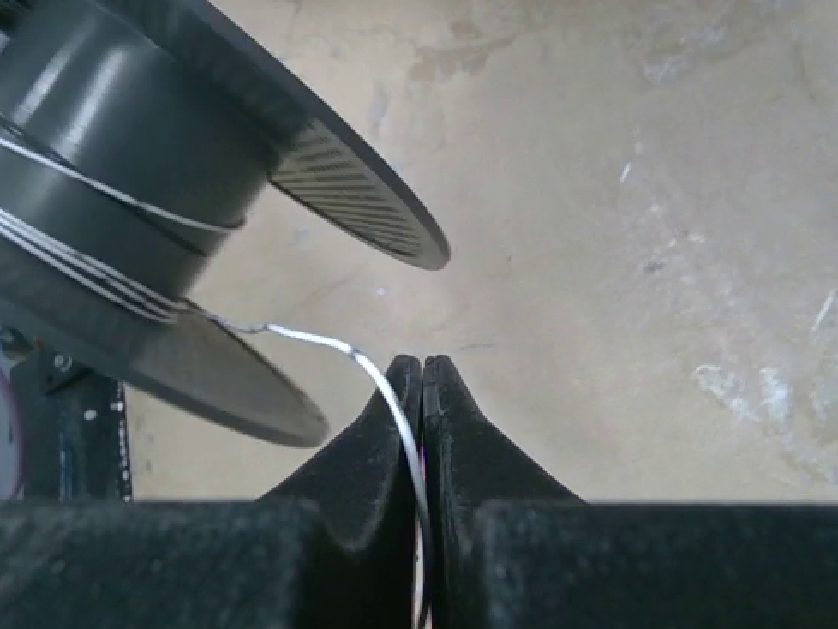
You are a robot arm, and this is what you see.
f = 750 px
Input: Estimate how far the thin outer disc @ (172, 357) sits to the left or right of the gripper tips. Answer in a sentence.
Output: The lateral offset of the thin outer disc @ (172, 357) from the gripper fingertips is 6.3 cm left.
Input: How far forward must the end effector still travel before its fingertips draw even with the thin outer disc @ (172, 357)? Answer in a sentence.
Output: Along where the gripper points, the separation between its tips and the thin outer disc @ (172, 357) is 2.2 cm.
